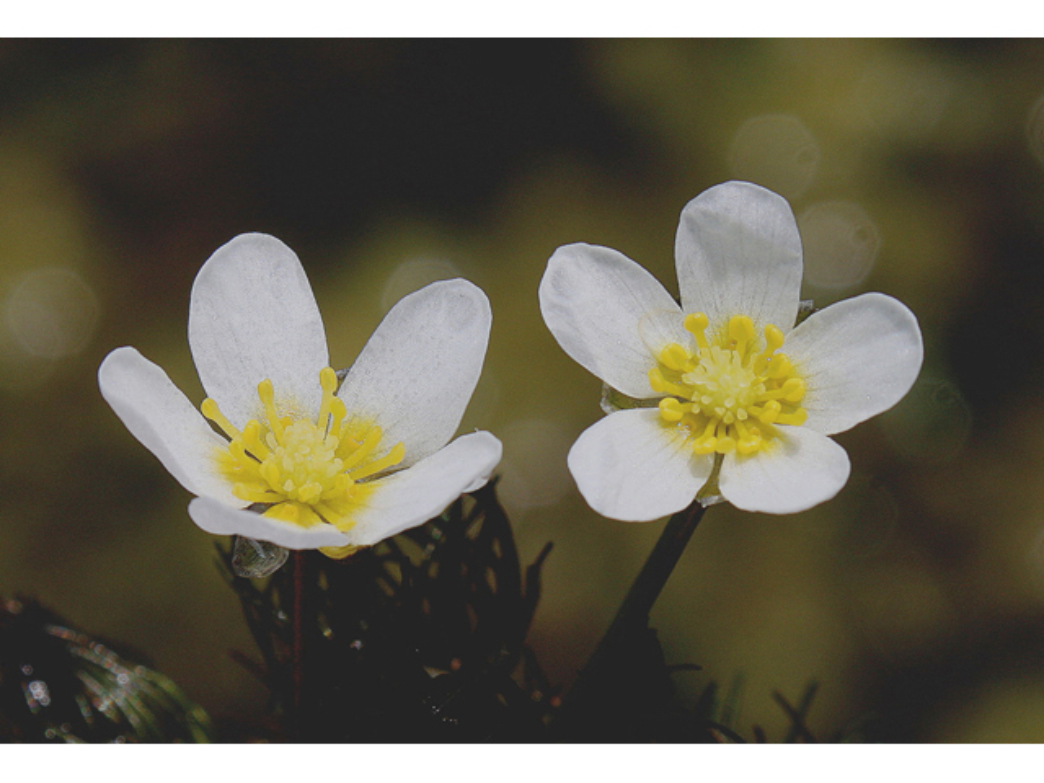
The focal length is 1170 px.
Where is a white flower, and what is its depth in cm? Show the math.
Location: (304, 410)
Endpoints: (98, 380), (499, 442)
Span in the image = √((499 − 98)² + (442 − 380)²) = 406 px
Real span ≈ 1.6 cm
Depth = focal length × real span ÷ span in the image = 1170 × 1.6 ÷ 406 = 4.6 cm
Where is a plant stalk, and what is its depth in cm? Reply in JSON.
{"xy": [638, 599], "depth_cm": 4.1}
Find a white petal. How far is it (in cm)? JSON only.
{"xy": [256, 328], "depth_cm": 4.8}
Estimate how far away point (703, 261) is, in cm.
4.9
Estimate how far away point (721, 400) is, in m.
0.049
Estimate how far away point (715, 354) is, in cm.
4.9
